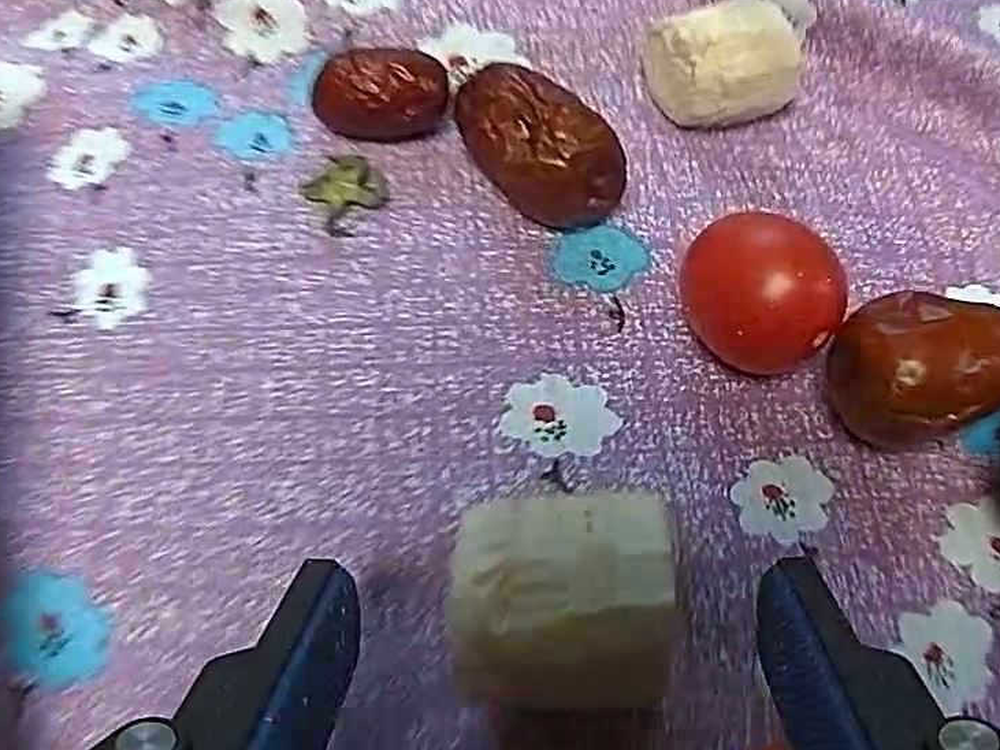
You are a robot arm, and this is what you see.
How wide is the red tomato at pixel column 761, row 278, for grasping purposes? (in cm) 3.1 centimetres.
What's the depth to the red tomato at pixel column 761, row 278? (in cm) 14.9 centimetres.
